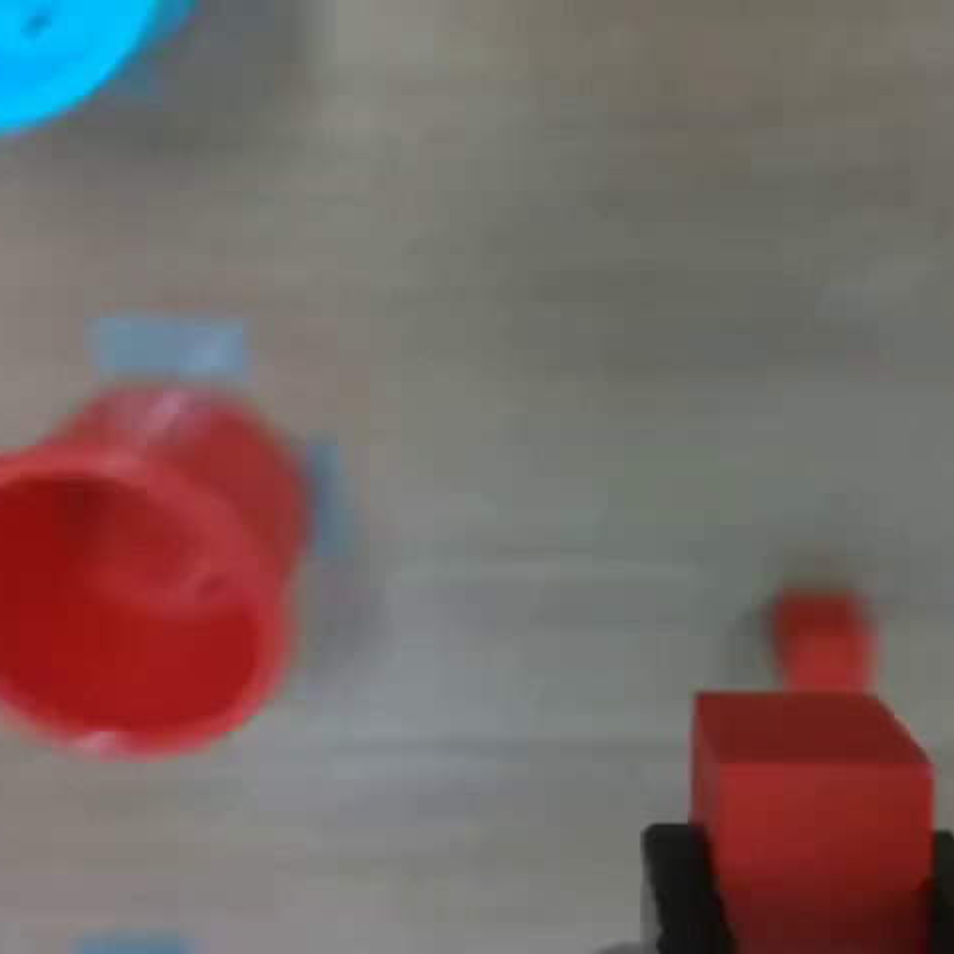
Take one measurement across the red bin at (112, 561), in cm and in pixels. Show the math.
Physical size ≈ 10.8 cm
Opposite edges: (116, 388), (116, 756)
Size in the image = 756 - 388 = 368 px
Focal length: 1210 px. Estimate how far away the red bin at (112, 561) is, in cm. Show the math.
Distance from the camera = focal length × physical size / size in the image = 1210 × 10.8 / 368 = 35.5 cm
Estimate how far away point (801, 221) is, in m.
0.339
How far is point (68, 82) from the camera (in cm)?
25.2
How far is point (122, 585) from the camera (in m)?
0.386
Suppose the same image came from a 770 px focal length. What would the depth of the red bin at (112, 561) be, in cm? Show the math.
Distance from the camera = focal length × physical size / size in the image = 770 × 10.8 / 368 = 22.6 cm
